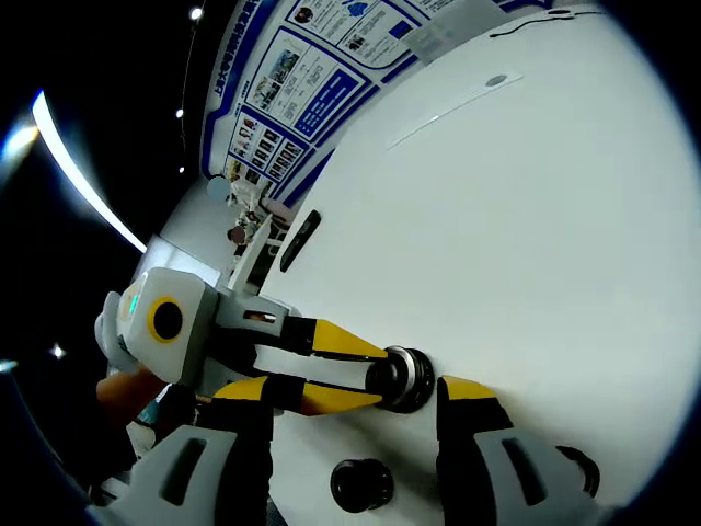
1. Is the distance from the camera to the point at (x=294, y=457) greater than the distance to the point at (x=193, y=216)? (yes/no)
no
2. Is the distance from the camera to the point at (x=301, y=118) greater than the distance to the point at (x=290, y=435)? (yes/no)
yes
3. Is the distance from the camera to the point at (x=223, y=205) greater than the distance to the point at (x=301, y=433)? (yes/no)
yes
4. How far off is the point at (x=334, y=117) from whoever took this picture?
Depth: 6.5 ft.
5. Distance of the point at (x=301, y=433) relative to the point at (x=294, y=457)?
0.1 ft
